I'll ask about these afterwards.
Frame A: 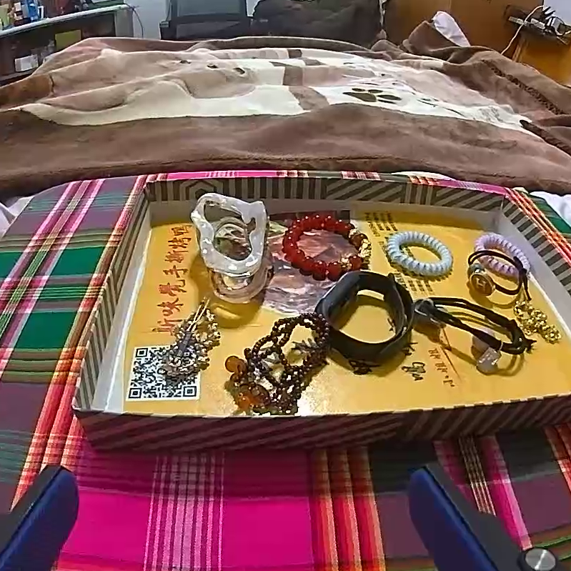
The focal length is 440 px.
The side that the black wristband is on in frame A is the right.
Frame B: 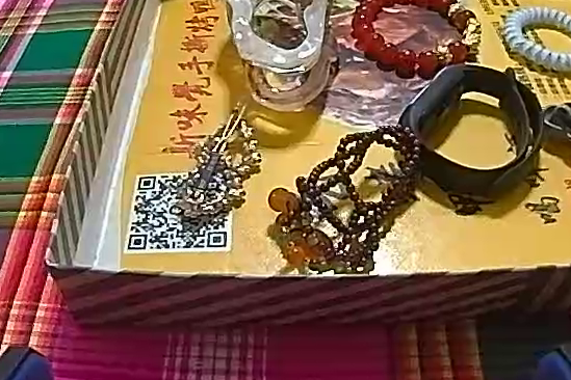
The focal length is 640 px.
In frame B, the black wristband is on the right.
